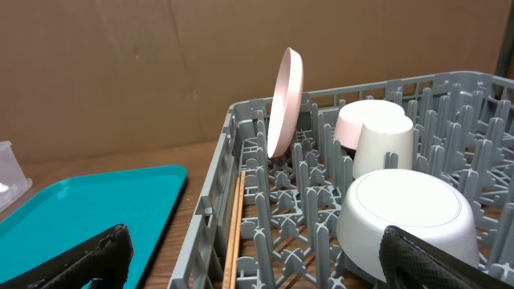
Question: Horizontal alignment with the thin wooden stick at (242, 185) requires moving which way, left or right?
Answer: left

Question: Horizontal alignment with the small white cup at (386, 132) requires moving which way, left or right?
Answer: right

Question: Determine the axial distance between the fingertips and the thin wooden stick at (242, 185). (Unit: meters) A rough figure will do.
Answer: 0.27 meters

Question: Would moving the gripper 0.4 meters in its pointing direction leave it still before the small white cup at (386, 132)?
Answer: no

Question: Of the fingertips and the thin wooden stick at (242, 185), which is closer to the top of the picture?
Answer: the thin wooden stick at (242, 185)

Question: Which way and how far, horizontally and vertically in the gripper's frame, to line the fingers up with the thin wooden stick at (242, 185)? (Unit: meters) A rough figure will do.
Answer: left by 0.02 meters, down by 0.16 meters

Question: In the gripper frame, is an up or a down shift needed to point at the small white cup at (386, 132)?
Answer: down

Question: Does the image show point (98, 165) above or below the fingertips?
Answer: above

